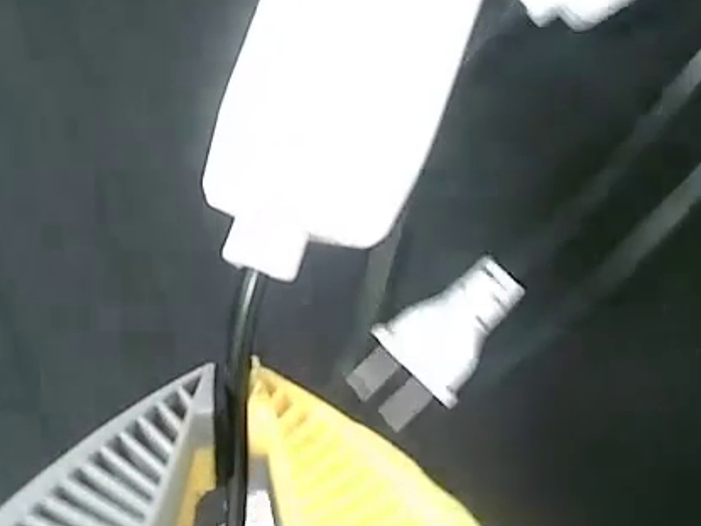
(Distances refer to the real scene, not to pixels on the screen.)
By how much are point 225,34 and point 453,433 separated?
0.129 metres

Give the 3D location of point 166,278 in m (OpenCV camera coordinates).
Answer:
(-0.053, 0.004, 0.218)

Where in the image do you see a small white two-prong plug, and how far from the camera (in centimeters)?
(440,342), 21.7 centimeters

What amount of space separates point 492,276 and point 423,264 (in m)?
0.019

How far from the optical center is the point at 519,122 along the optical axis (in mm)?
213

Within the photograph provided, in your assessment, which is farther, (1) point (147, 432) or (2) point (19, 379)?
(2) point (19, 379)

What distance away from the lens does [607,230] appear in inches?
8.54

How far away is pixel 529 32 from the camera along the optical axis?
210 mm

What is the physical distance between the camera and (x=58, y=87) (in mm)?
212

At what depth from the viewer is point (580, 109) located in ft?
0.697

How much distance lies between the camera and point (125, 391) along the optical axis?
0.222m

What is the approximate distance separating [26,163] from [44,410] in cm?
7.4

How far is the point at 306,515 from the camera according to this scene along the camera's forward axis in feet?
0.311

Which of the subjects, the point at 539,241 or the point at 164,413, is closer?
the point at 164,413

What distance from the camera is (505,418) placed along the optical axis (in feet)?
0.734

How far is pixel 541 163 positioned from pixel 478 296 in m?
0.040

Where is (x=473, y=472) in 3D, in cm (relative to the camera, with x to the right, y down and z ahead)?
(3.5, 6.0, 22.6)

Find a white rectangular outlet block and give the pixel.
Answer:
(342, 73)

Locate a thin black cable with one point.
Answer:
(245, 315)
